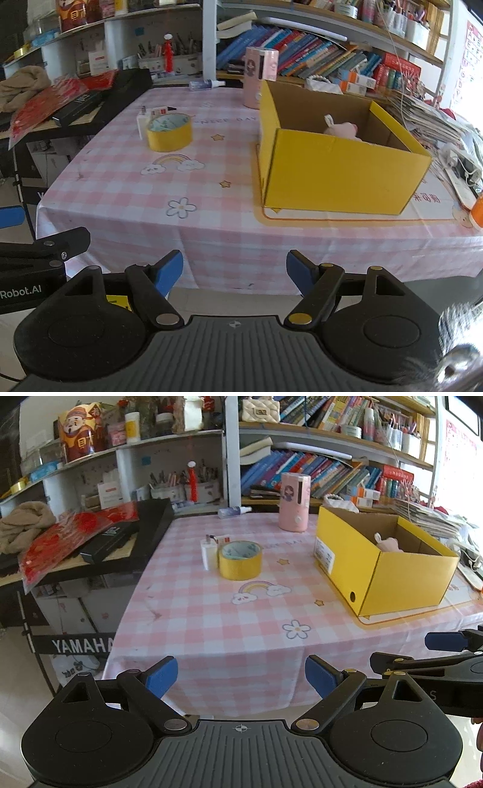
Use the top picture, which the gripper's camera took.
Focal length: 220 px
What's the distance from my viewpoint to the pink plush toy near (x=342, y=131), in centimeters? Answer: ~32.8 cm
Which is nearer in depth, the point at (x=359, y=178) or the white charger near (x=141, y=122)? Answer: the point at (x=359, y=178)
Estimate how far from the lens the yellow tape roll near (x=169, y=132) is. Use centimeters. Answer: ~36.3 cm
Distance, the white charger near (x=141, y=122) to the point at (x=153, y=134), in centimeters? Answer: ~5.8 cm
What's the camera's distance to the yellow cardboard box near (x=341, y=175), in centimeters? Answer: ~25.0 cm
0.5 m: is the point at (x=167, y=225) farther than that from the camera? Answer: no
